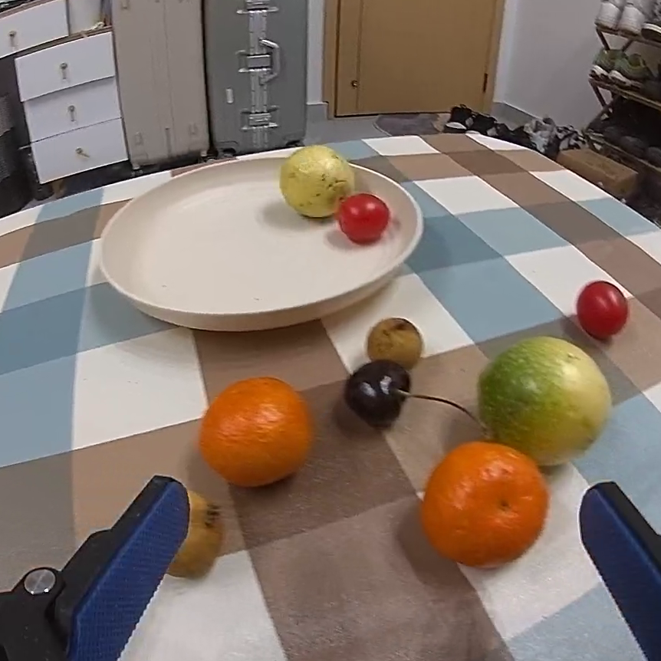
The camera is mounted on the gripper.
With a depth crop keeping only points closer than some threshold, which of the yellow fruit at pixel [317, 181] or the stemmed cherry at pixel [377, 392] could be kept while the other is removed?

the stemmed cherry

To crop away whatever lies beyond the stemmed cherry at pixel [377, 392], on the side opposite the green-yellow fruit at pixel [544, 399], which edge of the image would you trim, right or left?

left

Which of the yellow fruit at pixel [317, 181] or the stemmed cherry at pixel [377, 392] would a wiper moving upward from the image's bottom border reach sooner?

the stemmed cherry

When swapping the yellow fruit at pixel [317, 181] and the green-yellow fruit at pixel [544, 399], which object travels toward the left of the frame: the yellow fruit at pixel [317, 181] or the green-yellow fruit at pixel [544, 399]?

the green-yellow fruit

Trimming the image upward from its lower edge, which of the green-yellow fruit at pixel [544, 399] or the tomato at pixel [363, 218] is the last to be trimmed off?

the tomato

